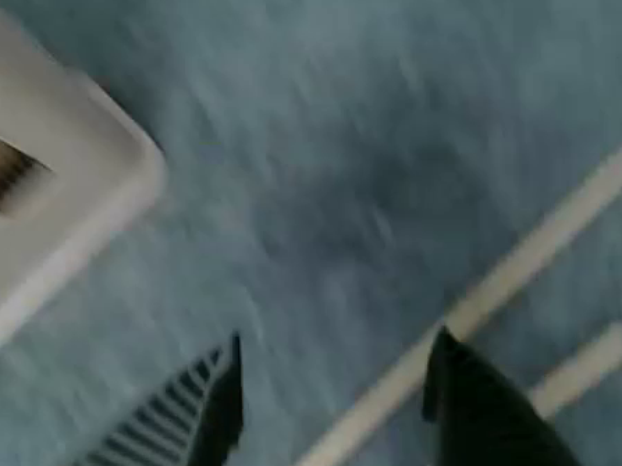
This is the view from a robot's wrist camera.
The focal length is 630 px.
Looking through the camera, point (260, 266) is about 25.6 centimetres away.
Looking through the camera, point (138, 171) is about 26.3 centimetres away.
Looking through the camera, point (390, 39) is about 26.6 centimetres away.
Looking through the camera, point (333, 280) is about 24.9 centimetres away.
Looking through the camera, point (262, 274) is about 25.5 centimetres away.
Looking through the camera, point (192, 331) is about 25.6 centimetres away.
